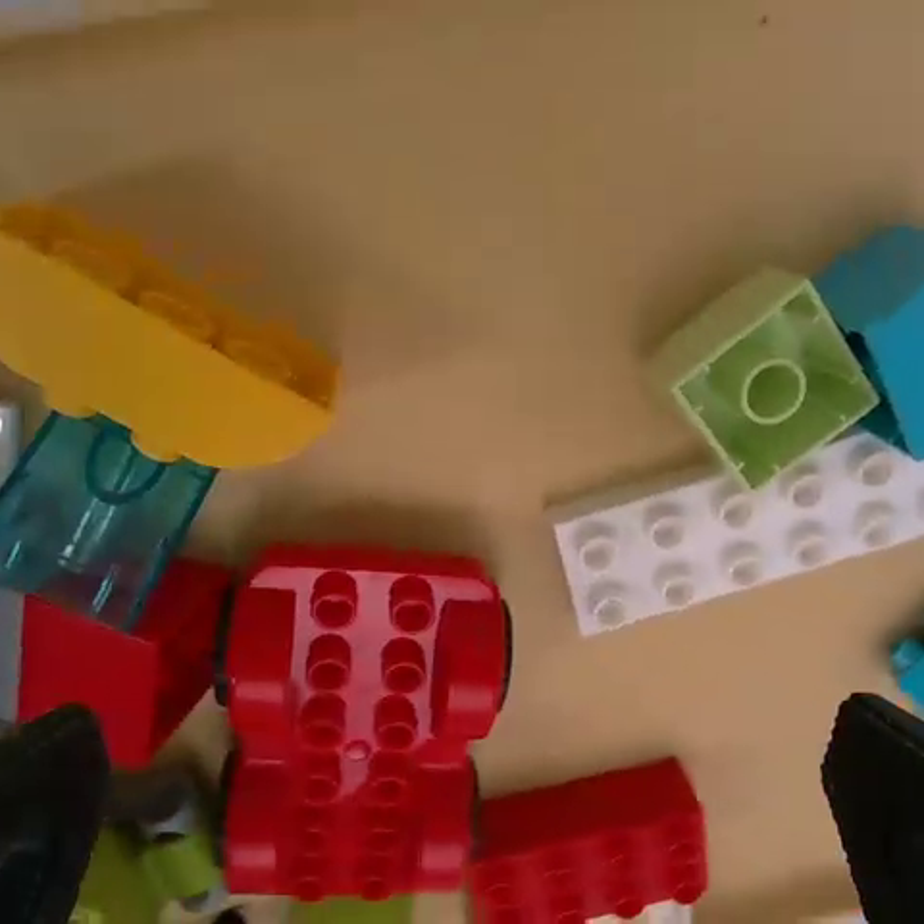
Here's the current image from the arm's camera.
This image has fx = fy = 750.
If someone pokes the right side of the blocks from the camera's perspective, does it slide closer or farther with respect to the green block at pixel (772,376)? farther
To approach the orange-yellow curved block at pixel (145,337) from the side away from the green block at pixel (772,376), do I come in from the right or left, in the camera view? left
Once the picture is rotated 180 degrees, which would have the smaller top-origin y pixel value, the green block at pixel (772,376) or the blocks? the blocks
If motion from the orange-yellow curved block at pixel (145,337)'s position to the blocks's position continued one more equal step, would it end up to the right or left of the blocks? right
For which would a laser rangefinder at the camera measure a shorter light flight time: the orange-yellow curved block at pixel (145,337) or the blocks? the orange-yellow curved block
